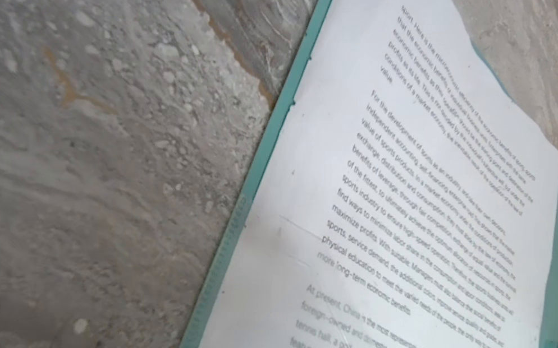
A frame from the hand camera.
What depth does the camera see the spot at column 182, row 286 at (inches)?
Close to 4.3in.
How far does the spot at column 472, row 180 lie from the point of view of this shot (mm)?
It's 208mm away.
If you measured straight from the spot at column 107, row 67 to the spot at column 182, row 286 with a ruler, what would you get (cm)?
~6.1cm
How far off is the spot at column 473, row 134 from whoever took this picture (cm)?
The camera is 21.4cm from the spot at column 473, row 134.
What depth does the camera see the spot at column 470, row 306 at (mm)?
The camera is 188mm from the spot at column 470, row 306.
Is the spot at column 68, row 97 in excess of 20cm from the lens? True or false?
false
